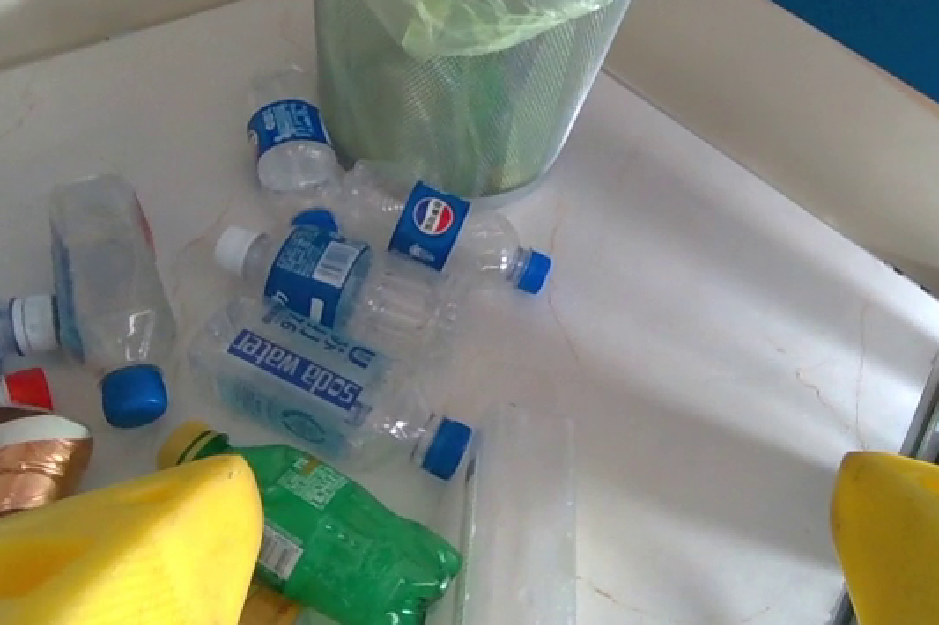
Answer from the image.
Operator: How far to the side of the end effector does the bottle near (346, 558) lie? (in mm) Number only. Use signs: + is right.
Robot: -90
